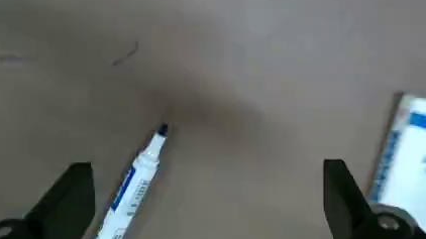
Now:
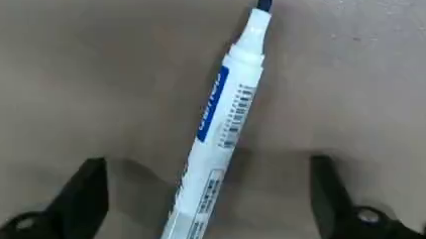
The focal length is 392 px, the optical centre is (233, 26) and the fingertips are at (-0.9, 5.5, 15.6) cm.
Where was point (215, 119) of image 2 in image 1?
[123, 199]
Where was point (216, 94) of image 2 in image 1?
[126, 183]
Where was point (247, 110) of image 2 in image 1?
[144, 193]
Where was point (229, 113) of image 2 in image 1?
[132, 195]
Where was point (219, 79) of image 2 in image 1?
[129, 174]
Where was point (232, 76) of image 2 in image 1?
[137, 174]
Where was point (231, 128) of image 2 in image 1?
[132, 204]
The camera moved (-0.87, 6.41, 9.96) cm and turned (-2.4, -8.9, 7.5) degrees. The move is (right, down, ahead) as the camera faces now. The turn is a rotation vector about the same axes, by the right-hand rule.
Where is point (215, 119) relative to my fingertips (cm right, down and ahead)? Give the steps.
Same point in image 1: (123, 199)
Lens distortion: small
Without the rotation = (123, 199) rotated by (2.4, 8.9, -7.5) degrees = (209, 184)
Shift in y = 184 - 119 = 65 px
Pixels from centre = 184 - 26 = 158 px
Depth = (focal length · move down - pixels from centre · move ahead) / shift = (392 · 6.41 - 158 · 9.96) / 65 = (2512.72 - 1573.68) / 65 = 939.04 / 65 = 14.4 cm
Right of the camera = (x - centre x) · depth / focal length = (215 - 233) · 14.4 / 392 = -0.7 cm
Down from the camera = (y - centre y) · depth / focal length = (119 - 26) · 14.4 / 392 = 3.4 cm
From the fingertips = (right, down, depth) - fingertips = (-0.7, 3.4, 14.4) - (-0.9, 5.5, 15.6) = (0.2, -2.1, -1.2) cm
Between the fingers? no
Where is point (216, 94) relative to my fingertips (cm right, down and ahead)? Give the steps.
Same point in image 1: (126, 183)
Lens distortion: small
Without the rotation = (126, 183) rotated by (2.4, 8.9, -7.5) degrees = (209, 169)
Shift in y = 169 - 94 = 75 px
Pixels from centre = 169 - 26 = 143 px
Depth = (focal length · move down - pixels from centre · move ahead) / shift = (392 · 6.41 - 143 · 9.96) / 75 = (2512.72 - 1424.28) / 75 = 1088.44 / 75 = 14.5 cm
Right of the camera = (x - centre x) · depth / focal length = (216 - 233) · 14.5 / 392 = -0.6 cm
Down from the camera = (y - centre y) · depth / focal length = (94 - 26) · 14.5 / 392 = 2.5 cm
From the fingertips = (right, down, depth) - fingertips = (-0.6, 2.5, 14.5) - (-0.9, 5.5, 15.6) = (0.3, -3.0, -1.1) cm
Between the fingers? no
